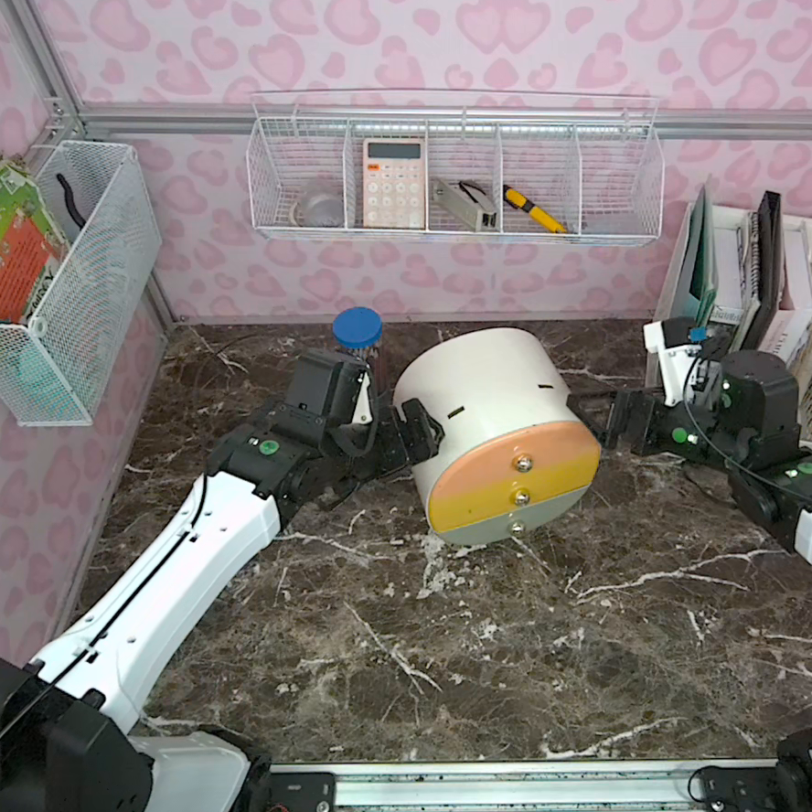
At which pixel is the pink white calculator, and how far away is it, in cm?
(392, 169), 96.6 cm
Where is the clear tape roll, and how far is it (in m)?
(326, 210), 0.998 m
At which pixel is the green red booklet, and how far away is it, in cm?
(2, 248), 74.5 cm
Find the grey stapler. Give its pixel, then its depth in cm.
(462, 199), 102.2 cm
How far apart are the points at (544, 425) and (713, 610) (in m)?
0.366
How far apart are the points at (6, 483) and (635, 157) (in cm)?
94.9
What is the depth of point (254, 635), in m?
0.881
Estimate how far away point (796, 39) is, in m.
0.905
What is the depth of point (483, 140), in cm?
97.0
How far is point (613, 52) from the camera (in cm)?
92.2
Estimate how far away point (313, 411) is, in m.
0.599
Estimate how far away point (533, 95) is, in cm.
96.3
